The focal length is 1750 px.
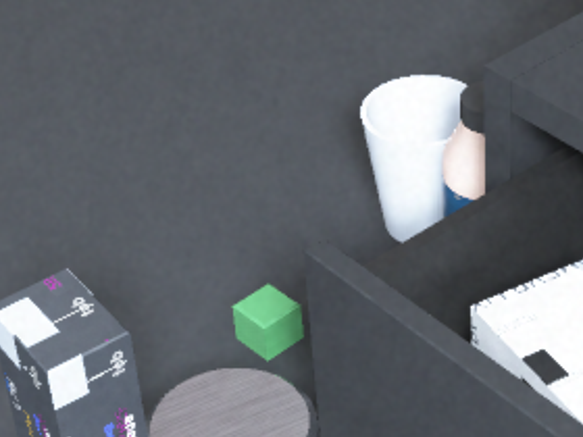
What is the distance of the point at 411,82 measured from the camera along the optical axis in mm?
987

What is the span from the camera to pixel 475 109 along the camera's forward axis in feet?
2.912

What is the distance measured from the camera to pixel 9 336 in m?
0.688

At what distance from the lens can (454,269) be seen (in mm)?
816

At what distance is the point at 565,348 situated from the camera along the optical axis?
782 mm
